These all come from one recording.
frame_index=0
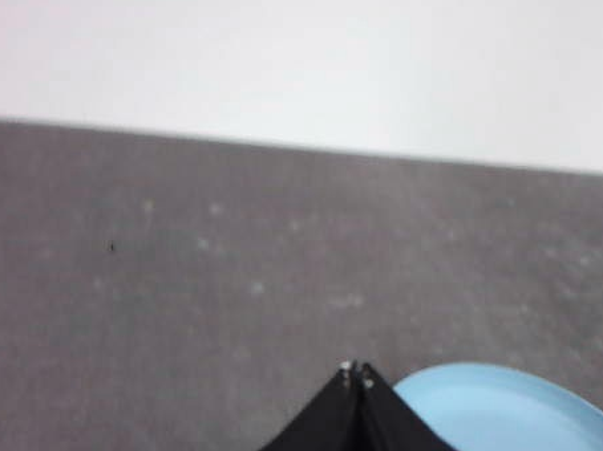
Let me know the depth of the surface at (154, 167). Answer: ~686 millimetres
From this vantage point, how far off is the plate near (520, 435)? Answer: ~396 millimetres
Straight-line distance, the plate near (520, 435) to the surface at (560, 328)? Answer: ~174 millimetres
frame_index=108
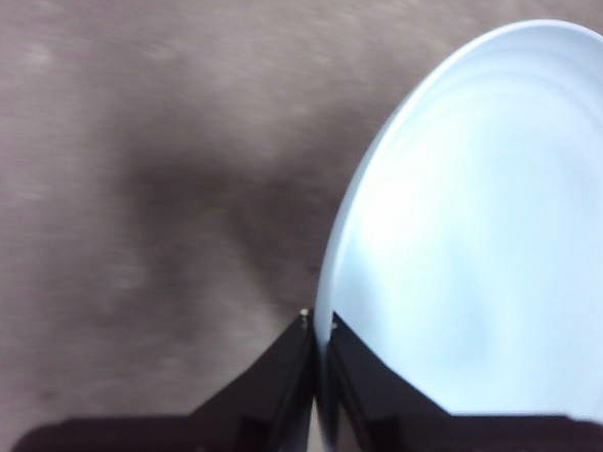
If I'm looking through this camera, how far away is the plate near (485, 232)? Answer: ~182 millimetres
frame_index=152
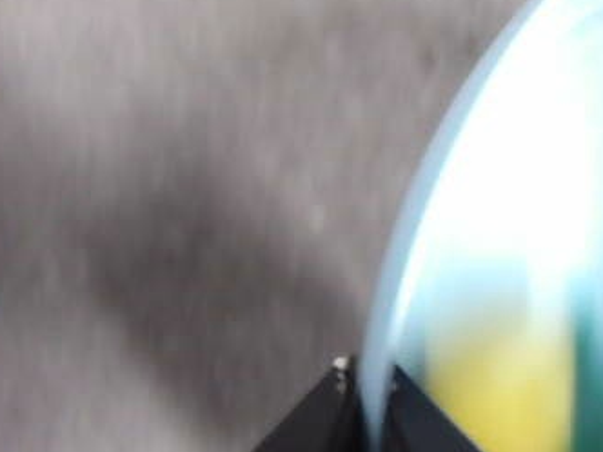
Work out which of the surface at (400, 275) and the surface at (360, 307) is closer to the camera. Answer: the surface at (400, 275)
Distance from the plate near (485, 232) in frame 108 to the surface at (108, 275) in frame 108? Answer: ~192 millimetres
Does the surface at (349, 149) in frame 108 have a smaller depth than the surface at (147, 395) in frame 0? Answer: yes
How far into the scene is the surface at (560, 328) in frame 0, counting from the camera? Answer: ~536 millimetres
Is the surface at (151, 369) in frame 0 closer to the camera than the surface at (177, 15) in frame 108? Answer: no
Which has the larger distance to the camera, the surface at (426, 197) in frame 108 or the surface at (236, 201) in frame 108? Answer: the surface at (236, 201) in frame 108
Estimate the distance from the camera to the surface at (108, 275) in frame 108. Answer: ~255 millimetres
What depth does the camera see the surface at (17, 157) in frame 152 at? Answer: ~251 millimetres
